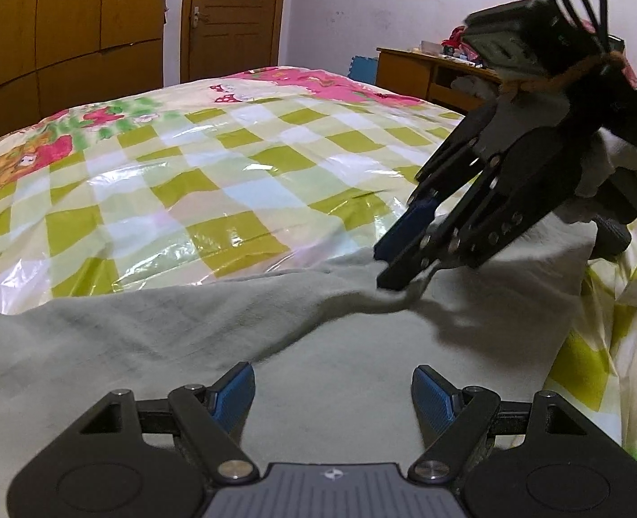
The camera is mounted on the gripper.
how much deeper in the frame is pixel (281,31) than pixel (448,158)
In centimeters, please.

The depth of pixel (281,31) exceeds that of pixel (448,158) by 232.3 cm.

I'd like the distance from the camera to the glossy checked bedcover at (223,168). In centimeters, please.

The camera sees the glossy checked bedcover at (223,168) at a depth of 33.0 cm.

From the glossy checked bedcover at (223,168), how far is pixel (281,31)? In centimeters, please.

Between the glossy checked bedcover at (223,168) and pixel (281,31), the distance is 297.2 cm.

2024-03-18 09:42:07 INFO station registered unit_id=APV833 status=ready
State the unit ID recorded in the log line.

The unit ID is APV833.

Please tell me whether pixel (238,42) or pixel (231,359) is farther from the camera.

Between pixel (238,42) and pixel (231,359), the more distant from the lens is pixel (238,42).

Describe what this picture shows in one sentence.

Black robotic grippers are positioned around a grey cloth spread on a bed with a shiny checked cover, with a wooden door and furniture in the background.

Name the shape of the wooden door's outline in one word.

Rectangular

